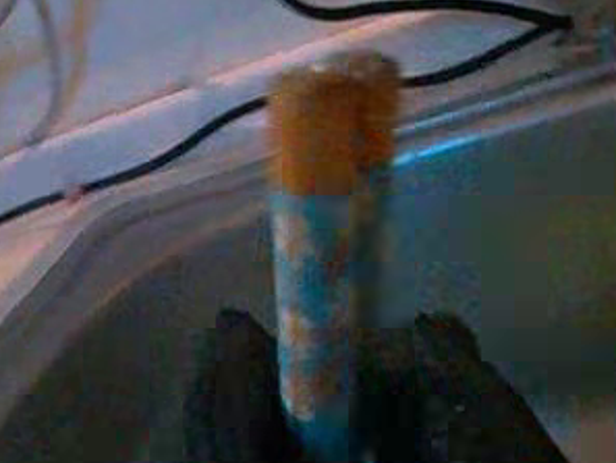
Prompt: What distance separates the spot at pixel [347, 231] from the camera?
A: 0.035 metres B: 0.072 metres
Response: B

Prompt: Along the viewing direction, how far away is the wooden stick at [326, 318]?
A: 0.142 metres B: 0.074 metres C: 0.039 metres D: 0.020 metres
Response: B

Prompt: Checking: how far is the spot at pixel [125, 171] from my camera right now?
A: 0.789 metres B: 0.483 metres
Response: B

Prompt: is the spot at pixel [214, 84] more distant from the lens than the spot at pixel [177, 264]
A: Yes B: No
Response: A

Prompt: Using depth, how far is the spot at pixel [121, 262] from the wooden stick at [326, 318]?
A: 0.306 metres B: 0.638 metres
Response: A

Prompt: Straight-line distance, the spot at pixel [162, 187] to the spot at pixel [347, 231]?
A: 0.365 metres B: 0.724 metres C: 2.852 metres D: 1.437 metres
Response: A

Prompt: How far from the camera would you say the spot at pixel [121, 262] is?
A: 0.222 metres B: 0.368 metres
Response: B

